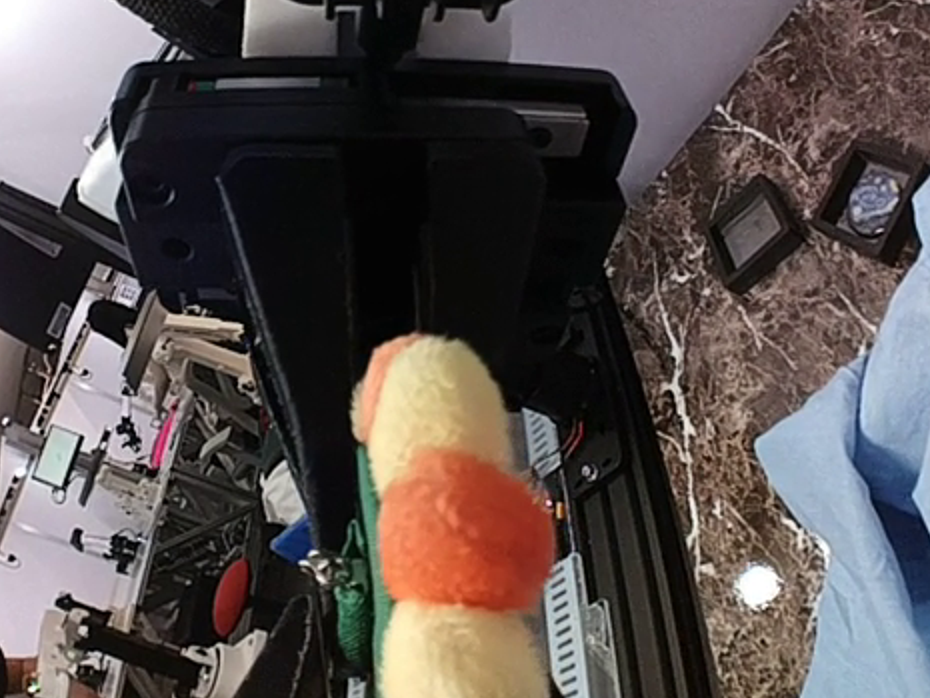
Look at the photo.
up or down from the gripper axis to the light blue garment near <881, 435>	down
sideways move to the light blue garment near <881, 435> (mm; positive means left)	-209
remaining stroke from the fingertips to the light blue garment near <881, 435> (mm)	126
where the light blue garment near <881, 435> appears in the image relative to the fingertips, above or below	above
